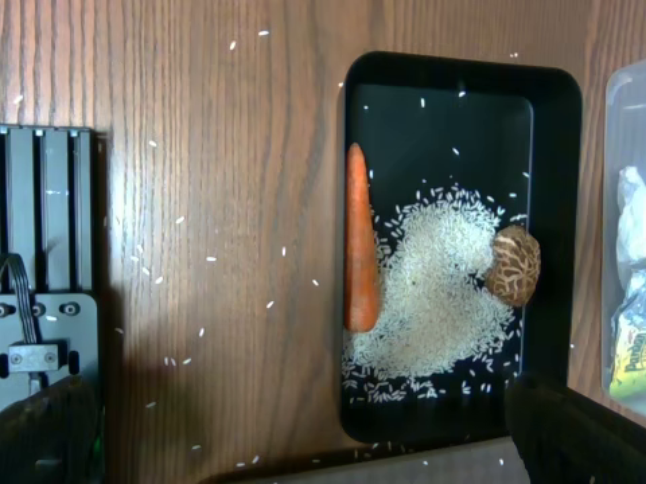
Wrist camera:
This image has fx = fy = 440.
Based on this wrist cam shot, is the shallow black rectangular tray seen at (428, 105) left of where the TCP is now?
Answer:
no
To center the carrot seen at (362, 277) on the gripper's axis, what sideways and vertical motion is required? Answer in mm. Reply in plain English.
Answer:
The sideways and vertical offset from the gripper's axis to the carrot seen at (362, 277) is 43 millimetres to the right and 86 millimetres down.
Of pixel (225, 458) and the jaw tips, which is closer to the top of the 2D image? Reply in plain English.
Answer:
The jaw tips are nearer the top of the 2D image than pixel (225, 458).
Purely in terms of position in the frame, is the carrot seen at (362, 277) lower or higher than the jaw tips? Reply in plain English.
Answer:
In the frame, the carrot seen at (362, 277) appears higher than the jaw tips.
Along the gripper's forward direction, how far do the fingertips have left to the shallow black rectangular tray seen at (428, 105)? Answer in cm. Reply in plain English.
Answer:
For the fingertips to be even with the shallow black rectangular tray seen at (428, 105), the arm must advance 28 centimetres.
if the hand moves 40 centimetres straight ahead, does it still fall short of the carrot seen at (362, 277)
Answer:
no
